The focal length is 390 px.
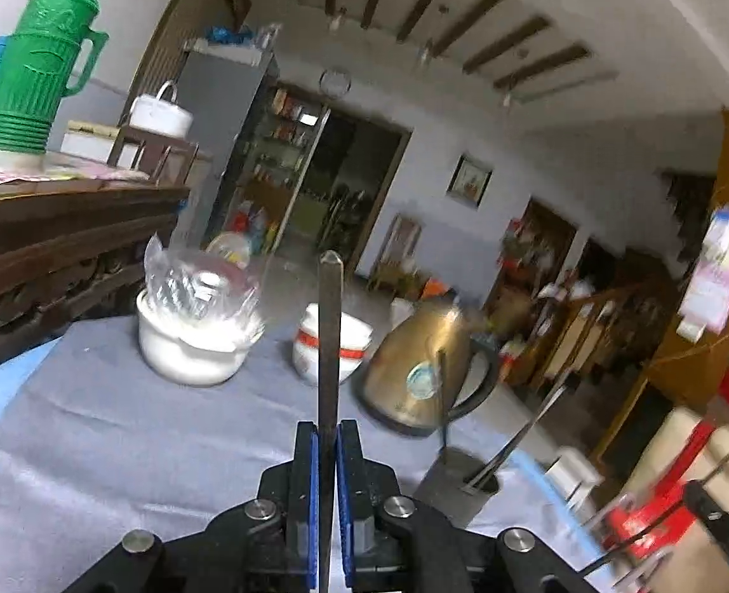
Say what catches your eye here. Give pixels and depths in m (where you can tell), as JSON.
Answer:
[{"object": "brass kettle", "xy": [423, 372], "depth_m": 0.570}, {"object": "grey utensil holder", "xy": [454, 483], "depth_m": 0.343}, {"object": "grey-clothed table", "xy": [99, 468], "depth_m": 0.272}, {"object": "flat metal utensil handle", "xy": [331, 379]}]

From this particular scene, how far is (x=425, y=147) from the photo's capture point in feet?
15.107

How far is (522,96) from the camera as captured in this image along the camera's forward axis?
145.52 inches

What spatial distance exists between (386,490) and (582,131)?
17.186ft

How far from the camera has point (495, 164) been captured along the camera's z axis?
15.539ft

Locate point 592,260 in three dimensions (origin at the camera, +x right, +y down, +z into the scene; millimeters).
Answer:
(3528, -622, 5287)

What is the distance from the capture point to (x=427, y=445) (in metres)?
0.591

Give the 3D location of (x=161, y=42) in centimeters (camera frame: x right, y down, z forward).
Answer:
(-127.8, -175.3, 195.2)

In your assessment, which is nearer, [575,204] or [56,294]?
[56,294]

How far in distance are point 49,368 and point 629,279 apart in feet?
21.018

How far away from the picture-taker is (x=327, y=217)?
5.128m

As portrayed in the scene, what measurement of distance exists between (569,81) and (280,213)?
351.5 centimetres

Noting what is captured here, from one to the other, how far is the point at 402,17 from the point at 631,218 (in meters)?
4.455

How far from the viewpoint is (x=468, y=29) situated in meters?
2.711

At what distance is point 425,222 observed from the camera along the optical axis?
190.95 inches

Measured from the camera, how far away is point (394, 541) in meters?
0.069

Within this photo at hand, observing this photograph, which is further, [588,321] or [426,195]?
[426,195]

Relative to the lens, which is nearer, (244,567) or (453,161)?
(244,567)
